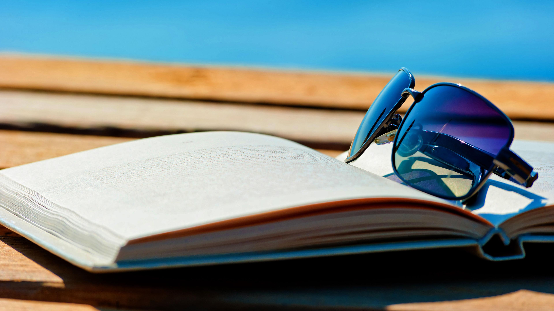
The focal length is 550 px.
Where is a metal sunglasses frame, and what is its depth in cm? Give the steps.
Position in the image: (498, 162)
Opposite edges: (395, 106), (535, 179)
Span in pixels = √((535 - 395)² + (179 - 106)²) = 158 px
Physical span ≈ 9.2 cm
Depth = focal length × physical span / span in pixels = 550 × 9.2 / 158 = 32.0 cm
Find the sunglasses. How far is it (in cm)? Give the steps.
Position in the image: (442, 139)
Opposite edges: (366, 114), (537, 174)
Span in pixels = √((537 - 366)² + (174 - 114)²) = 181 px
Physical span ≈ 12.3 cm
Depth = focal length × physical span / span in pixels = 550 × 12.3 / 181 = 37.4 cm
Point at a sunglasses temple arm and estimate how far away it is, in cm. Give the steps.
Position in the image: (514, 168)
Opposite edges: (496, 155), (534, 181)
Span in pixels = √((534 - 496)² + (181 - 155)²) = 46 px
Physical span ≈ 2.6 cm
Depth = focal length × physical span / span in pixels = 550 × 2.6 / 46 = 31.1 cm
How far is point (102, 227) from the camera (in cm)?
26.2
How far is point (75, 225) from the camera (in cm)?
27.4
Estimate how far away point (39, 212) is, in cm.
30.1
